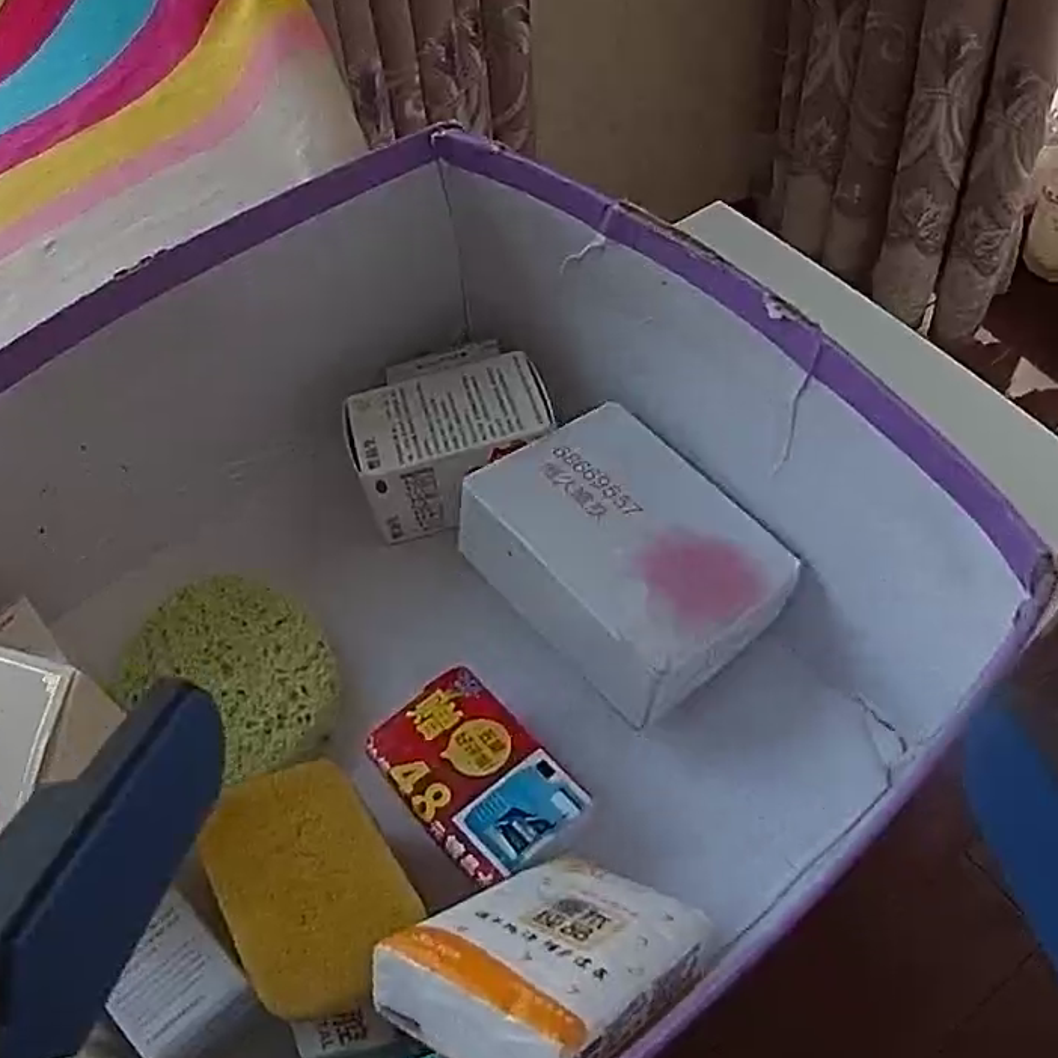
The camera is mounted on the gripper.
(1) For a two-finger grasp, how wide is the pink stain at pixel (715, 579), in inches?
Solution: That'd be about 1.4 in.
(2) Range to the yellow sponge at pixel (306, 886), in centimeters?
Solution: 20.8 cm from the camera.
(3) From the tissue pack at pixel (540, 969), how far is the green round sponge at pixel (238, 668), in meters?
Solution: It comes to 0.145 m.
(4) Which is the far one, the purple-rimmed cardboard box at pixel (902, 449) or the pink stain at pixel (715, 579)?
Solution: I think the pink stain.
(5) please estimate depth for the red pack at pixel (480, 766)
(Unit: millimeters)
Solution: 244 mm from the camera.
